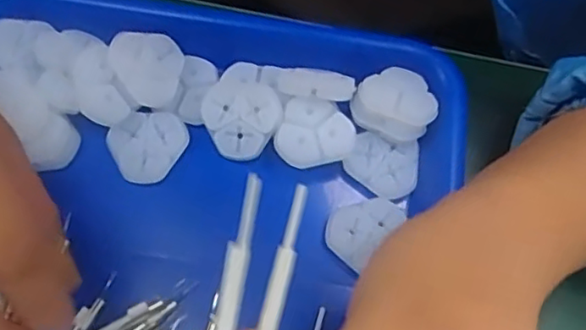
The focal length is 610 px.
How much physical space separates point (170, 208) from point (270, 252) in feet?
0.176

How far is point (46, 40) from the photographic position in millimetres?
300

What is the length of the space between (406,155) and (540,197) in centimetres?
9.6

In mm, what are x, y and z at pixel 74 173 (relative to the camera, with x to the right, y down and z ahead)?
(-104, 4, 292)

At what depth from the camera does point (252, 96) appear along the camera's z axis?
11.36 inches

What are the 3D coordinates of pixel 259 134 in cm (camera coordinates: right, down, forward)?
(-1.6, -1.5, 29.0)

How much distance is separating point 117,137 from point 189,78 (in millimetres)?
47

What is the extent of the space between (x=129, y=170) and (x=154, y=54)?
5.7cm

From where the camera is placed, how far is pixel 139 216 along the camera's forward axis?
295 mm

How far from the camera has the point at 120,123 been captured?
0.292 meters

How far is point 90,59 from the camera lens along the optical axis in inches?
11.18

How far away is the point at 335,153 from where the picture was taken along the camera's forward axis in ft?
0.938

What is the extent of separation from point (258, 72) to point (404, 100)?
75 millimetres

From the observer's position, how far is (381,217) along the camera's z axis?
285 mm

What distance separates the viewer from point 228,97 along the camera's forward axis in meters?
0.289

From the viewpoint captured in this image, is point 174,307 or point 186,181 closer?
point 174,307

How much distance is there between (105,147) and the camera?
29.8cm

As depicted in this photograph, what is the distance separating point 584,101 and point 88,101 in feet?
0.719

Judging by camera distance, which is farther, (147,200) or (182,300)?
(147,200)

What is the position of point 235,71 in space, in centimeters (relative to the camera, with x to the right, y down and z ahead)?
(-2.9, -4.7, 31.0)
